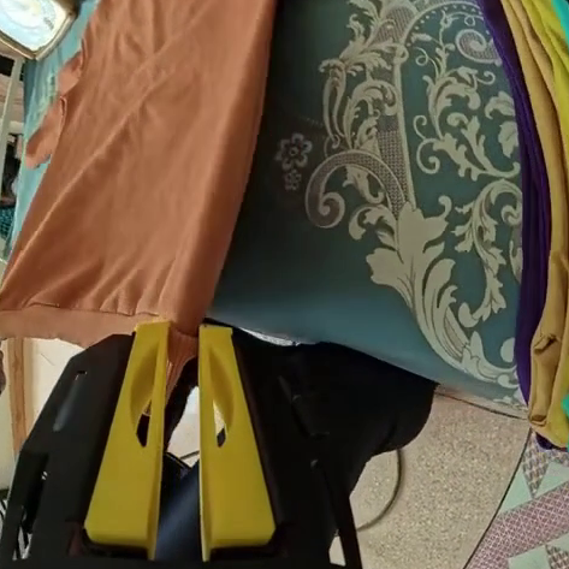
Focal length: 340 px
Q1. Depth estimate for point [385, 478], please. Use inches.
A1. 30.9 inches

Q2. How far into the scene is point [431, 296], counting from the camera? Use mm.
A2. 246 millimetres

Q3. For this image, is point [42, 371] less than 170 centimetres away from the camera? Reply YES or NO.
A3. NO

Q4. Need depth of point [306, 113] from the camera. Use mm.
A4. 320 millimetres

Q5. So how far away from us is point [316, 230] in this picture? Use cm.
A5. 30.3 centimetres

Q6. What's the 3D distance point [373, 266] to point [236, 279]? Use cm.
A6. 13.9 centimetres

